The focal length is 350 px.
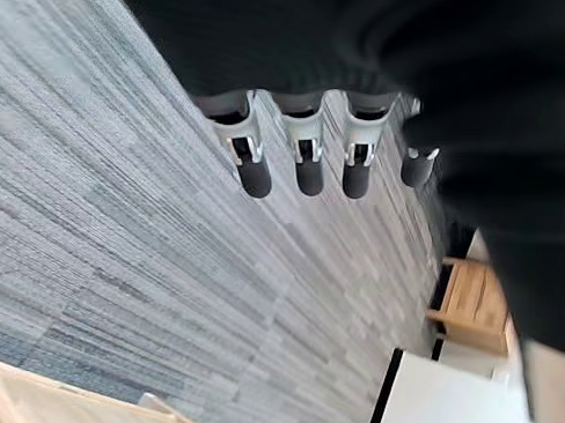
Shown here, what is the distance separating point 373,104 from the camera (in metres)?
0.13

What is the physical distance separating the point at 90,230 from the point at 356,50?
68.0cm

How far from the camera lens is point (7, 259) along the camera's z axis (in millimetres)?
575

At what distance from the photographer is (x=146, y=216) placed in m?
0.71

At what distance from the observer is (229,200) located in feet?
2.74

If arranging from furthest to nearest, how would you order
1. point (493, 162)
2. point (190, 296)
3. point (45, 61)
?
point (190, 296) > point (45, 61) > point (493, 162)

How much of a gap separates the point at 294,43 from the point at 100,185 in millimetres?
662

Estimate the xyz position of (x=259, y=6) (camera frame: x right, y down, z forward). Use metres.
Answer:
(-0.004, -0.038, 0.066)

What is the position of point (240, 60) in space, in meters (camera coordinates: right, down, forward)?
(-0.009, -0.034, 0.080)

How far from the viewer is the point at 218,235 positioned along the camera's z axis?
2.704ft

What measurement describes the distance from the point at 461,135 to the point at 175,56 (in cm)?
6.7

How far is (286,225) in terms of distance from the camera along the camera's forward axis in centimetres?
93.5

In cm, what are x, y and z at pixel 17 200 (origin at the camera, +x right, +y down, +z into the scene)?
(-39.3, -1.6, 57.6)

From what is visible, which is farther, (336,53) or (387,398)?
(387,398)

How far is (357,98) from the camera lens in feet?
0.41

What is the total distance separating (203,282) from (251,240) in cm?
15.0

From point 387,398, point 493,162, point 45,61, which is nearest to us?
point 493,162

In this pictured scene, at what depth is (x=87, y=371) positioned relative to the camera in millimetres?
668

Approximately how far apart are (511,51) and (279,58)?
45mm

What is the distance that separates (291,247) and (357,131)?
0.82 m

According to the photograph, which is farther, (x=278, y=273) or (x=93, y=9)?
(x=278, y=273)

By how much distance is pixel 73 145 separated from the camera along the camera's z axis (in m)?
0.62

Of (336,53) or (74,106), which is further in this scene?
(74,106)
